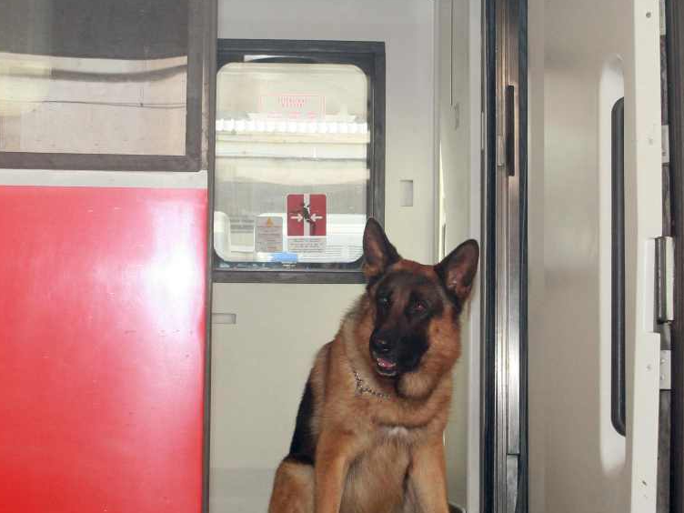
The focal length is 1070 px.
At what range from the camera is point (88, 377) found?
215 cm

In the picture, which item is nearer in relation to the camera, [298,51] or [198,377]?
[198,377]

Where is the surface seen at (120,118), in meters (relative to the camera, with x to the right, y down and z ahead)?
(-0.45, -0.28, 2.18)

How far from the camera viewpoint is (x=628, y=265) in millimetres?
2374

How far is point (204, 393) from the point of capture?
2187 millimetres

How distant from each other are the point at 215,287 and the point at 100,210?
251 cm

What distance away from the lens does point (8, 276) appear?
212 centimetres

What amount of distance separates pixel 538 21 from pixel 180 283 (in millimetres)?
1479

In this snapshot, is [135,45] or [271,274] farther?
[271,274]

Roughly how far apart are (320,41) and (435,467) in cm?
203

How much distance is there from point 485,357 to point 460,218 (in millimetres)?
564

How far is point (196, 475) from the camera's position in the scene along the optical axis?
2.17 meters

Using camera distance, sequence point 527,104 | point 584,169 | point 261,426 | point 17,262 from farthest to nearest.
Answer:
point 261,426, point 527,104, point 584,169, point 17,262

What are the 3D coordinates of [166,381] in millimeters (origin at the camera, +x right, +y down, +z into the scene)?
(-353, 251, 2167)

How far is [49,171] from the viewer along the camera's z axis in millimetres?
2142

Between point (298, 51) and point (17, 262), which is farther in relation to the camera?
point (298, 51)

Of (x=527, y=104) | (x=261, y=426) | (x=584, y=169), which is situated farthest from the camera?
(x=261, y=426)

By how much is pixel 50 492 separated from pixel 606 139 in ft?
4.90

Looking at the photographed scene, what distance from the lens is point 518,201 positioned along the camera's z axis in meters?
4.02

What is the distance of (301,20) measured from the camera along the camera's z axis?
15.5 feet

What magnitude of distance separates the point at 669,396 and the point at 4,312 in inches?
54.8

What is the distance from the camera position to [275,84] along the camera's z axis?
4721 millimetres

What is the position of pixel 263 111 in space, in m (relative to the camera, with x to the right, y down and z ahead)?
(-0.35, -0.64, 4.70)
